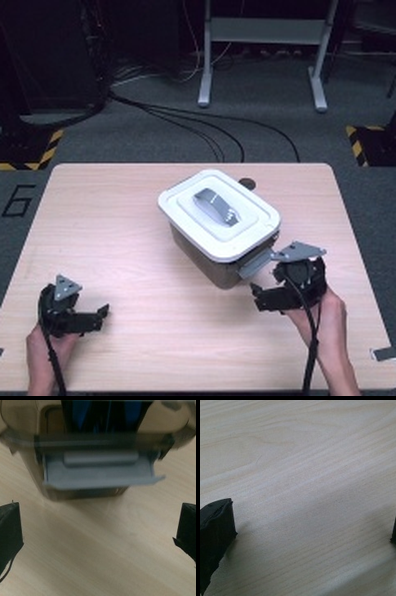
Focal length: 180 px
- From this vantage point, how far off is the flat grey plastic latch at (100, 473), in millimetres?
= 141
- Estimate the distance from the camera to pixel (187, 498). (in millimetres)
= 267
- ok so pixel (153, 460) and pixel (168, 549), which one is further away from the camera in this shot
= pixel (168, 549)
- I'd like to know the distance between pixel (153, 460) and the flat grey plastic latch at (100, 473). (in millimetres)
= 46
- Between pixel (154, 467) and pixel (168, 549), how far is it, in millimetres?
= 126
- Who's farther from the camera here, pixel (155, 479) or pixel (154, 467)?
= pixel (154, 467)
